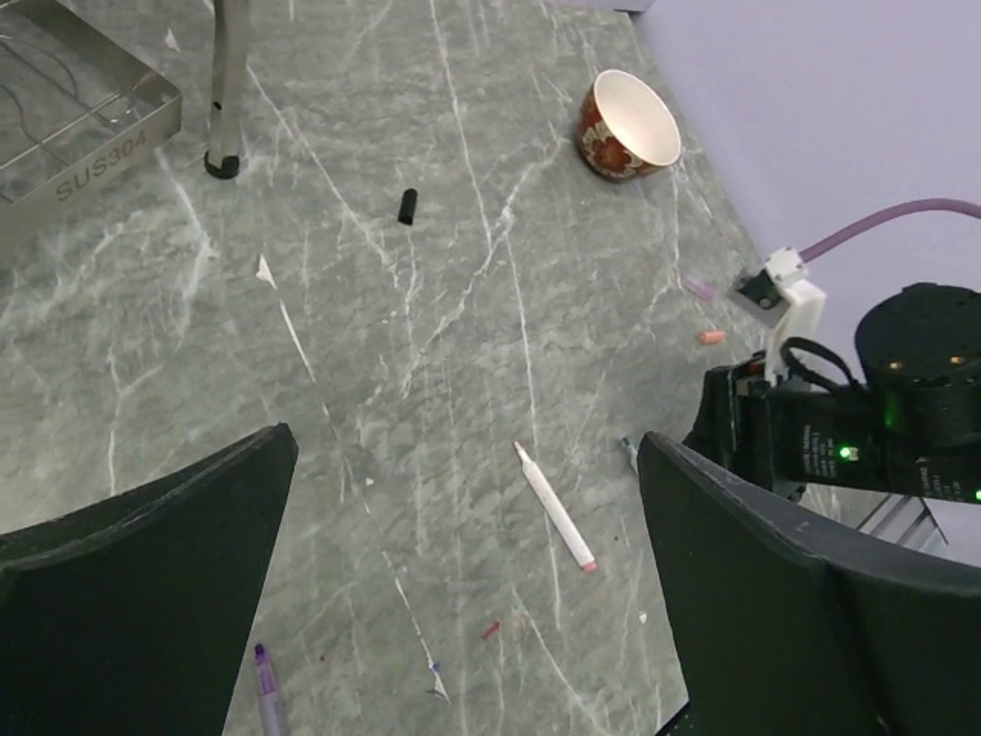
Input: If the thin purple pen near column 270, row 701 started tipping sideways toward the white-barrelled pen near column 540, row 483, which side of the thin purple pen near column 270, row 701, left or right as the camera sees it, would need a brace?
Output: right
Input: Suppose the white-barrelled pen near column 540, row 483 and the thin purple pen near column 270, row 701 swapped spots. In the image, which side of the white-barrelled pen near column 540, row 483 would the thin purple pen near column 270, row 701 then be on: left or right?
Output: right
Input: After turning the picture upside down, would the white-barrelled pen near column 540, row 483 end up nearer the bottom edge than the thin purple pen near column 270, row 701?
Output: yes
